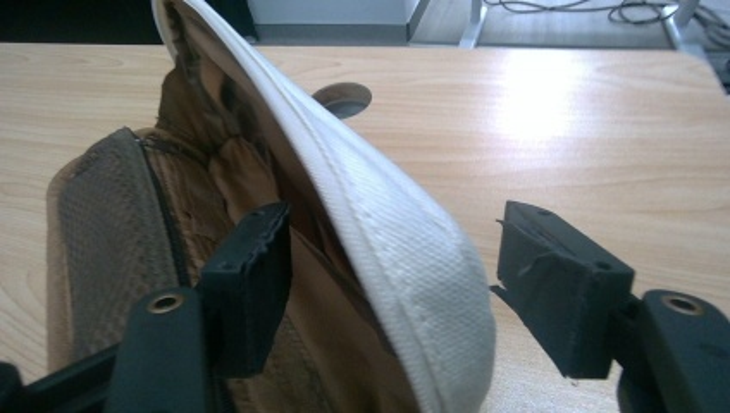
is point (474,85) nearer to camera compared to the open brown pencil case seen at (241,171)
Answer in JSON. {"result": false}
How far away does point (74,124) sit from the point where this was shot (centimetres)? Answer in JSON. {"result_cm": 31.7}
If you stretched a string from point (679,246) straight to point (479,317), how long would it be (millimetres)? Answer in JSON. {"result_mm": 163}
